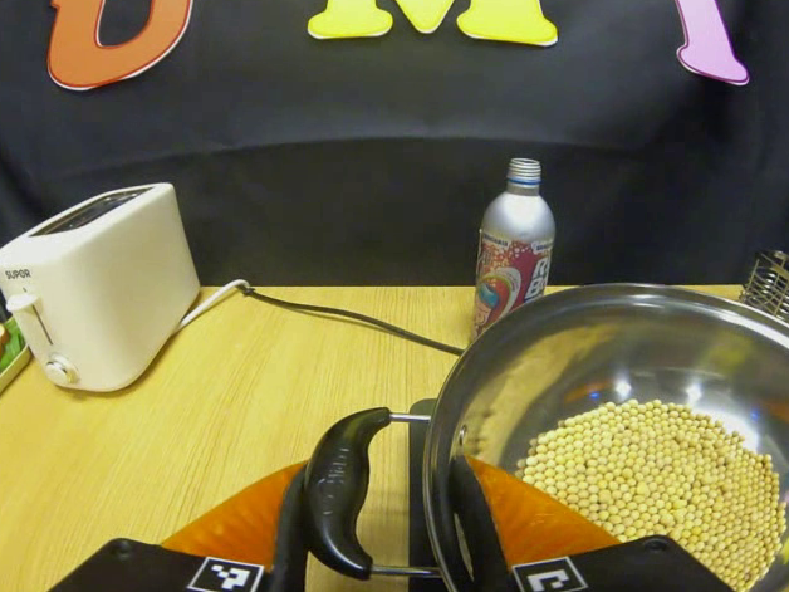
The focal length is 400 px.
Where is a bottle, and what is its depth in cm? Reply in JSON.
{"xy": [518, 221], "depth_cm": 29.5}
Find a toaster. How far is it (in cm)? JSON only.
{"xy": [93, 272], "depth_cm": 25.6}
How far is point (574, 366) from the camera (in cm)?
22.9
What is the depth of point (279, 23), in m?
0.413
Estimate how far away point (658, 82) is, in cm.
42.3
